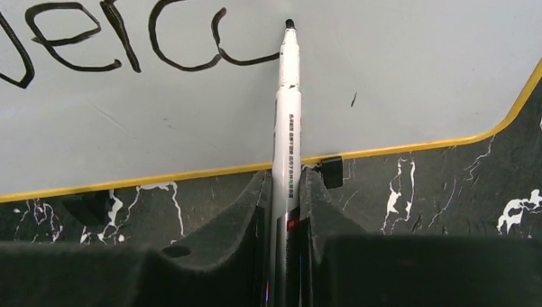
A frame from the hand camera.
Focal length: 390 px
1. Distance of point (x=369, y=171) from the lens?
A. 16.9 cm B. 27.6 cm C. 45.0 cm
B
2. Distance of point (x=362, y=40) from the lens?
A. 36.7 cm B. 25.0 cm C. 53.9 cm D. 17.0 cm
D
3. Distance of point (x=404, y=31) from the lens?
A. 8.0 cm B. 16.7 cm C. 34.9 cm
B
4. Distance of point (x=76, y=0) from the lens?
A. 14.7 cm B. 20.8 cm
A
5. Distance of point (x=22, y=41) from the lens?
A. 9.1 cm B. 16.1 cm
B
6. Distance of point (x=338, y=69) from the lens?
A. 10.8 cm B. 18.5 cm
B
